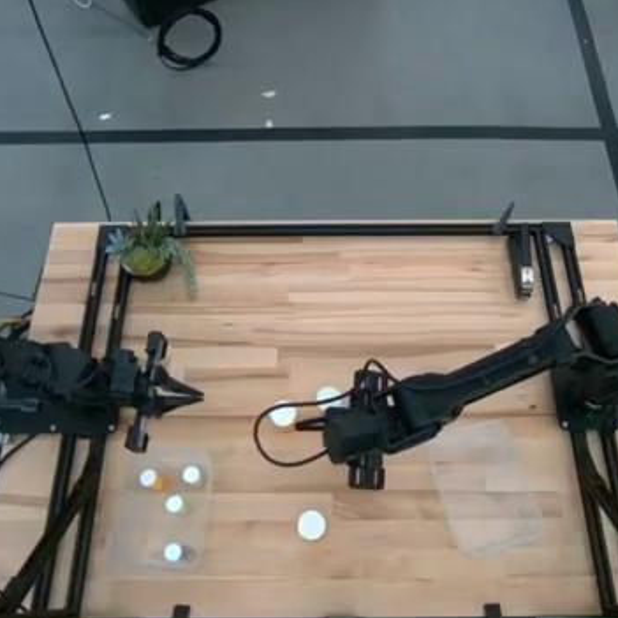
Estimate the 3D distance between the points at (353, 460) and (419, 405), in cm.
21.7
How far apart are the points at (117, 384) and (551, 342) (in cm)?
57.3
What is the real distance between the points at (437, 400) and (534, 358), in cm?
12.6
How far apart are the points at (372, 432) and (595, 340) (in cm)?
30.1
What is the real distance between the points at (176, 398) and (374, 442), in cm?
31.1
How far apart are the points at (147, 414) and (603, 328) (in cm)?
64.0
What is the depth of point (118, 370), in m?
0.785
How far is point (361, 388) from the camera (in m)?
0.871
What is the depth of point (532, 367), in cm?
66.1
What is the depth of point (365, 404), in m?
0.888
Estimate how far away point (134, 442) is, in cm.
80.1
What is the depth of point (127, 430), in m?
0.810
